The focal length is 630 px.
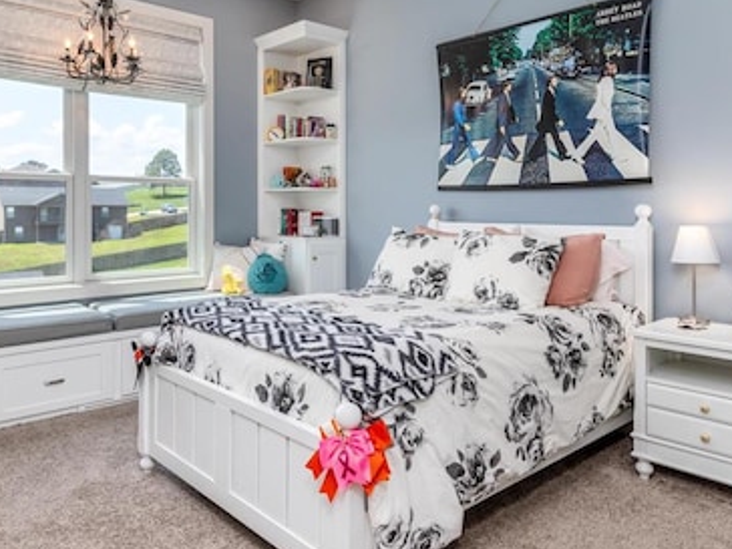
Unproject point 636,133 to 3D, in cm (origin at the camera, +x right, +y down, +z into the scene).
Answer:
(131, -69, 305)

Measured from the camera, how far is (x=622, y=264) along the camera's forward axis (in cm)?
308

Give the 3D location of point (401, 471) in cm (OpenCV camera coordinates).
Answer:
(10, 55, 184)

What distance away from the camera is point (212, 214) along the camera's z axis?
4.53 metres

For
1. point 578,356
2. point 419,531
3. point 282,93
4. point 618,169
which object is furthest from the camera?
point 282,93

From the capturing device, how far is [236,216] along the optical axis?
470 centimetres

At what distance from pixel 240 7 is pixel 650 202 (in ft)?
10.7

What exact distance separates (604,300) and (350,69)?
2.52 meters

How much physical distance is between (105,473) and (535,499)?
178cm

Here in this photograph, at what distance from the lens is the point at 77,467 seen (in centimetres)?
278

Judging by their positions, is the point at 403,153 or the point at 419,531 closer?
the point at 419,531

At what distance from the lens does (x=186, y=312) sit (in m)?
2.64

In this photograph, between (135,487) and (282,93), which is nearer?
(135,487)

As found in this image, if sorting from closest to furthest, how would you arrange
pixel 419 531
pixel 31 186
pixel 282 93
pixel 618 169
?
pixel 419 531 → pixel 618 169 → pixel 31 186 → pixel 282 93

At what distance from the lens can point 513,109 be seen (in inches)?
138

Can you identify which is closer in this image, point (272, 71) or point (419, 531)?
point (419, 531)

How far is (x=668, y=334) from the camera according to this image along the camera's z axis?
2.65 metres

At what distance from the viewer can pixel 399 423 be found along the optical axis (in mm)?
1884

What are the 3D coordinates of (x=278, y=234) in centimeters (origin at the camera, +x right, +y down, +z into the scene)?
(-70, -33, 494)

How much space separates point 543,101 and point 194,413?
238 cm

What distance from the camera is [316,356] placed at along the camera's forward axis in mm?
1964

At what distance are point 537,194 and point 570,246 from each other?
20.9 inches

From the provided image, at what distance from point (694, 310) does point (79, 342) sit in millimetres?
3136
